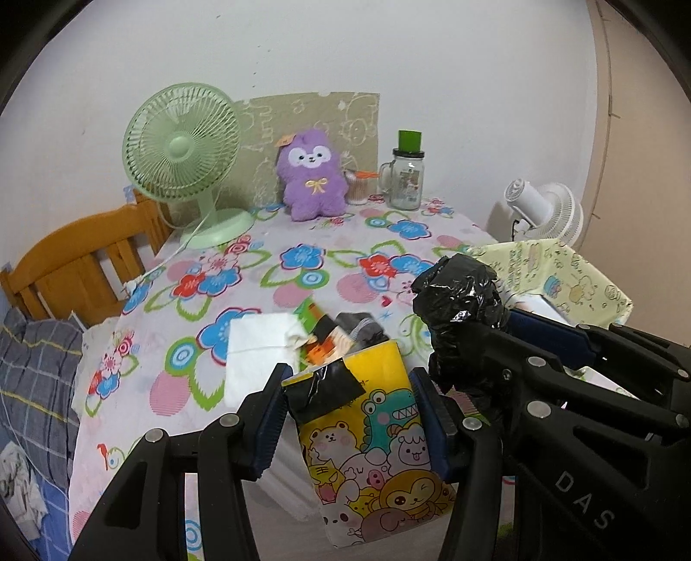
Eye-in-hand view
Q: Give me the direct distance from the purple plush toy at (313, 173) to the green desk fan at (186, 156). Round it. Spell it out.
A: Twenty-six centimetres.
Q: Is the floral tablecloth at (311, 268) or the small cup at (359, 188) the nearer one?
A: The floral tablecloth.
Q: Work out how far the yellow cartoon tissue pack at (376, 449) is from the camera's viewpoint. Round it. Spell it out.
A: Eight centimetres.
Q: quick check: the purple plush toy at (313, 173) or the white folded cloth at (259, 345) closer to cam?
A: The white folded cloth.
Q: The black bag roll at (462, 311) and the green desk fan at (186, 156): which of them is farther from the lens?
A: The green desk fan.
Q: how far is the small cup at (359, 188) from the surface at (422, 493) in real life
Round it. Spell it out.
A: Sixty centimetres.
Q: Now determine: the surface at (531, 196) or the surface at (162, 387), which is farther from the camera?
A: The surface at (531, 196).
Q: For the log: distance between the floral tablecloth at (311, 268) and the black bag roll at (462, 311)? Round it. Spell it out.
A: Thirty-one centimetres.
